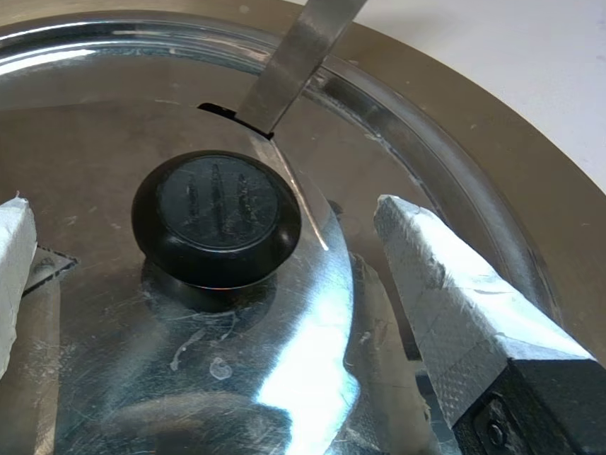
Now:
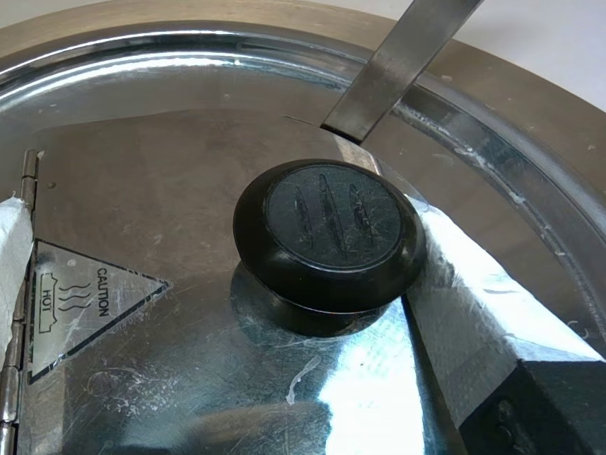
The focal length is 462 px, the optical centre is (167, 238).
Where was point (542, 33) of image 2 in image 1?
[452, 25]
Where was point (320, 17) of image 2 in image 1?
[244, 7]
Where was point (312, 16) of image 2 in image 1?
[237, 6]
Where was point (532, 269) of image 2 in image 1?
hidden
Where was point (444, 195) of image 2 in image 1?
[345, 177]
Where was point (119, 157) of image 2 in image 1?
[40, 143]
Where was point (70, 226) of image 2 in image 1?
out of view
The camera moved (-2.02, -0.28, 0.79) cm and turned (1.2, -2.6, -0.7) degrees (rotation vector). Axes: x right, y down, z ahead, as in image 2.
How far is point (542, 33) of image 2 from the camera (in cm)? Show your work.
Match in image 1: (452, 25)
Lens distortion: small
Without the rotation = (452, 25) rotated by (-1.2, 2.6, 0.7) degrees = (482, 34)
Disparity in x = 482 - 542 = -60 px
Pixels from centre = 482 - 167 = 315 px
Depth = (focal length × move right - pixels from centre × move ahead) / disparity = (462 × (-2.02) - 315 × 0.79) / (-60) = (-933.24 - 248.85) / (-60) = -1182.09 / (-60) = 19.7 cm
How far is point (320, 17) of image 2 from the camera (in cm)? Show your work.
Match in image 1: (244, 7)
Lens distortion: small
Without the rotation = (244, 7) rotated by (-1.2, 2.6, 0.7) degrees = (268, 18)
Disparity in x = 268 - 320 = -52 px
Pixels from centre = 268 - 167 = 101 px
Depth = (focal length × move right - pixels from centre × move ahead) / disparity = (462 × (-2.02) - 101 × 0.79) / (-52) = (-933.24 - 79.79) / (-52) = -1013.03 / (-52) = 19.5 cm
